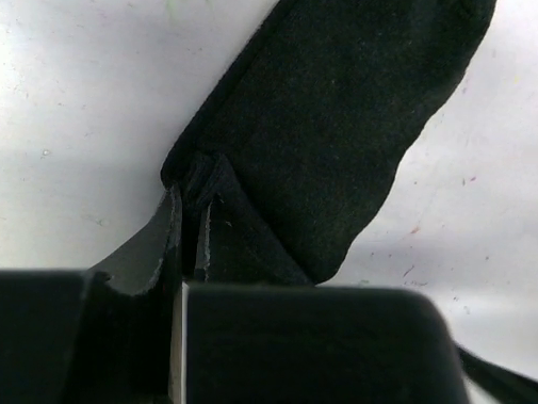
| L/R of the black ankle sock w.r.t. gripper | Right. |
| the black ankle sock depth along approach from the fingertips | 3.4 cm. |
